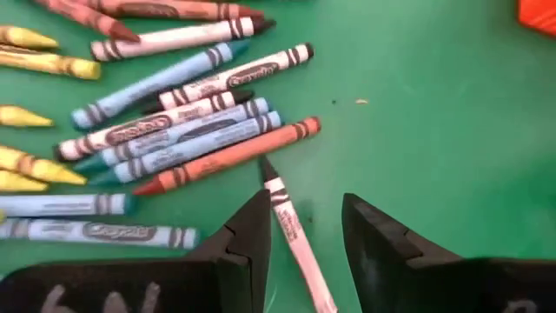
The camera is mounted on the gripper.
1. How far apart are the white paper-wrapped crayon seen at x=295, y=235 and the point at x=16, y=96 in real space, point to point? Roughly is fine.
6 inches
2. How far apart are the point at x=520, y=90 and the point at x=241, y=250 in real space, point to point? Roughly is fine.
9 inches
3. How far apart are the point at x=352, y=143 and the point at x=413, y=36 in real space, point to point? Roughly is fine.
3 inches
4. How far apart are the point at x=354, y=33 and the point at x=403, y=96 in real space, point to point? Roughly is fine.
2 inches
5. How far off is the white paper-wrapped crayon seen at x=295, y=235 from whoever took this picture? Roughly is fine.
5 inches
